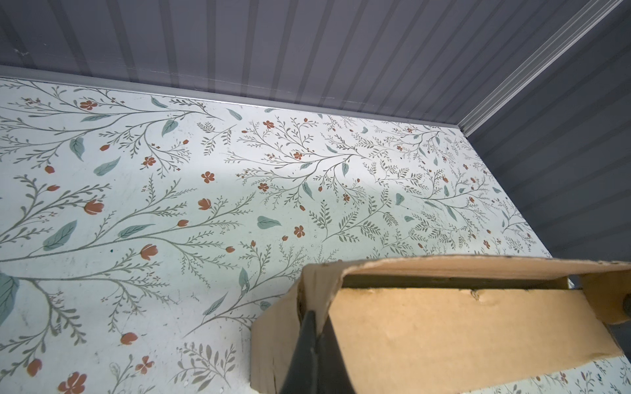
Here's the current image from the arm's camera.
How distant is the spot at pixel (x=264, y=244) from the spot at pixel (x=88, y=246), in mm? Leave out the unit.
172
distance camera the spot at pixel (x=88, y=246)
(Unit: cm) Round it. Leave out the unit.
22
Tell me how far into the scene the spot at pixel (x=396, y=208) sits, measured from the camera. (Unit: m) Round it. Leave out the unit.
0.41
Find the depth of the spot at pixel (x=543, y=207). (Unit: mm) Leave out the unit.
590
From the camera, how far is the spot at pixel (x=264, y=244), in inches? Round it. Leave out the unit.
11
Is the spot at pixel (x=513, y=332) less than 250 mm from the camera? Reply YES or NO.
YES.
